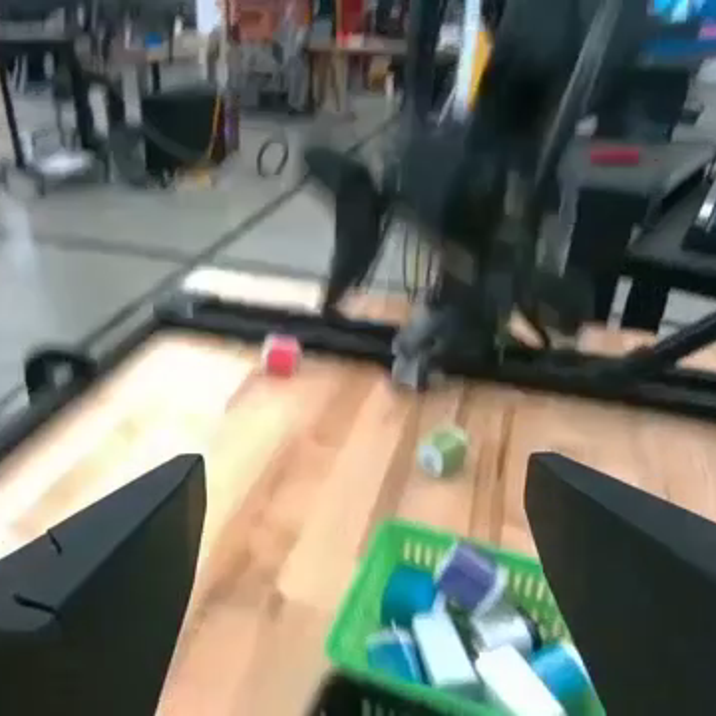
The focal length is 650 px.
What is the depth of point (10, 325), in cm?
271.9
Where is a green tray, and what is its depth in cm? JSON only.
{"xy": [454, 617], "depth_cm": 38.4}
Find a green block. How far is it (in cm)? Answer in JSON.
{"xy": [442, 452], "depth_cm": 53.8}
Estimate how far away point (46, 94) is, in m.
4.362
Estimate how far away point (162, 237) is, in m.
3.662
